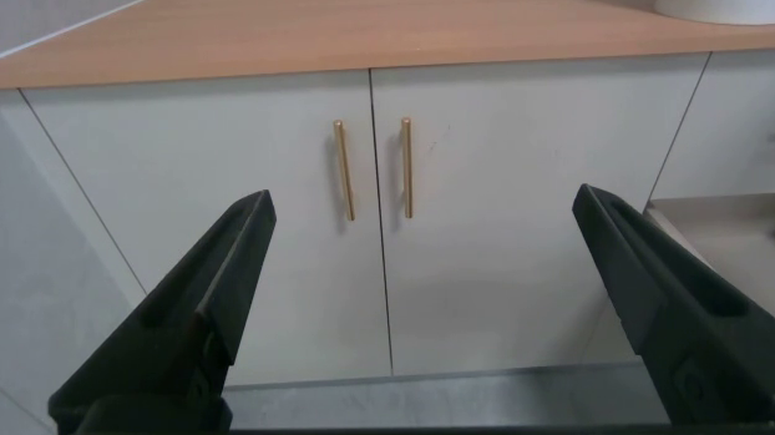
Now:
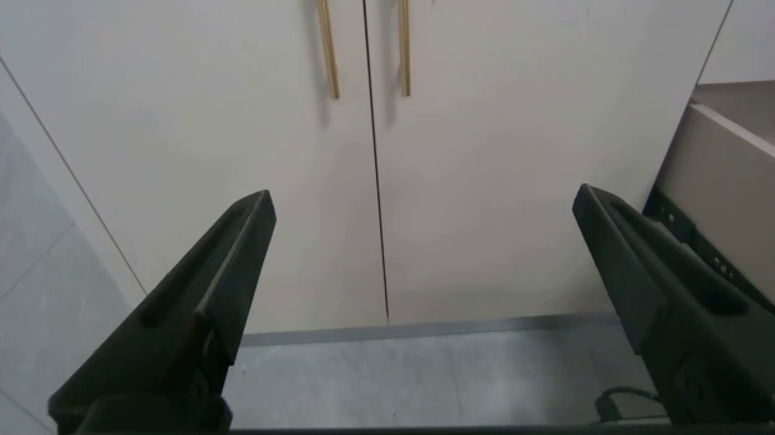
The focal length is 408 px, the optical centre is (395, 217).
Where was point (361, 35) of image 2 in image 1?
[372, 171]
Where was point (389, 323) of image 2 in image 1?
[393, 374]
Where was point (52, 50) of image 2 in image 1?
[122, 186]
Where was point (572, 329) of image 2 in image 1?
[555, 374]
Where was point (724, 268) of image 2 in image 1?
hidden
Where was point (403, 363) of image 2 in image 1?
[404, 405]
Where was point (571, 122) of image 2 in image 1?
[547, 225]
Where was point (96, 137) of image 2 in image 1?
[151, 244]
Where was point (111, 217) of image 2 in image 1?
hidden
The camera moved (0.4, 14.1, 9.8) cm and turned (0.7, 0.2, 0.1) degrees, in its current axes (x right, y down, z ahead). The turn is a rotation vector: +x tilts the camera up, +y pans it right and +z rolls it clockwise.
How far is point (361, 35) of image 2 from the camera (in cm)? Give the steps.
Match in image 1: (372, 171)
Lens distortion: small
With the camera's turn undone = (372, 171) rotated by (-0.7, -0.2, -0.1) degrees = (371, 176)
Shift in y = 176 − 35 = 141 px
Pixels from centre = 176 − 217 = -41 px
Depth = (focal length × move down − pixels from centre × move ahead) / shift = (408 × 14.1 − (-41) × 9.8) / 141 = (5752.8 − (-401.8)) / 141 = 6154.6 / 141 = 43.6 cm
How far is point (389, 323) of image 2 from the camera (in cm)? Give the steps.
Match in image 1: (393, 374)
Lens distortion: small
With the camera's turn undone = (393, 374) rotated by (-0.7, -0.2, -0.1) degrees = (392, 380)
Shift in y = 380 − 323 = 57 px
Pixels from centre = 380 − 217 = 163 px
Depth = (focal length × move down − pixels from centre × move ahead) / shift = (408 × 14.1 − 163 × 9.8) / 57 = (5752.8 − 1597.4) / 57 = 4155.4 / 57 = 72.9 cm
